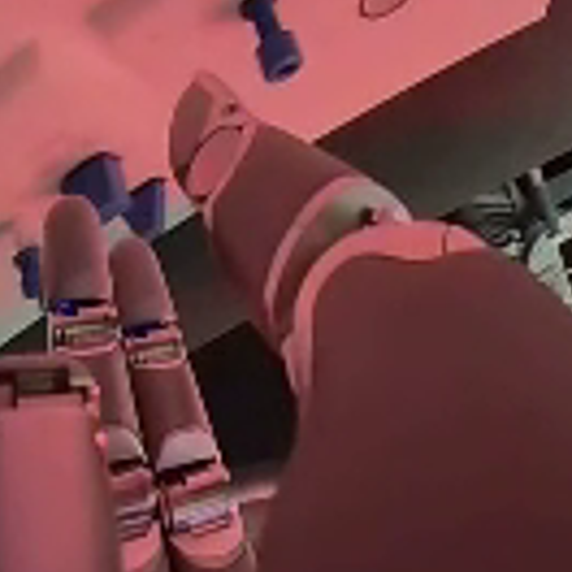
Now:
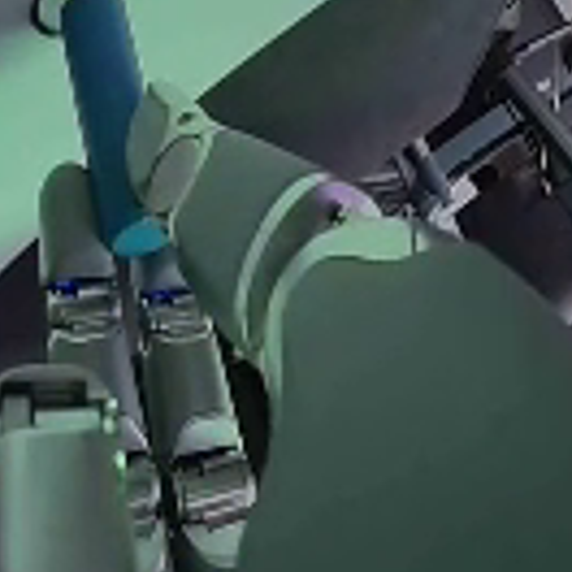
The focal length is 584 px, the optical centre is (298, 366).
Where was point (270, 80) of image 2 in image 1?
[461, 84]
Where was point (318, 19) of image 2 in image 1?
[504, 46]
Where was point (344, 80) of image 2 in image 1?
[510, 96]
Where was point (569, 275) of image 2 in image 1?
out of view
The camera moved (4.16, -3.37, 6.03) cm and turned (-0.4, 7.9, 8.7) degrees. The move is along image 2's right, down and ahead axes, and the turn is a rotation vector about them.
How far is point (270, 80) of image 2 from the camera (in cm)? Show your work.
Same point in image 1: (461, 84)
Lens distortion: too large to triangulate
Depth by eye ≈ 25.6 cm
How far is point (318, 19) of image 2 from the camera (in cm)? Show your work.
Same point in image 1: (504, 46)
Lens distortion: too large to triangulate
Depth by eye ≈ 23.3 cm
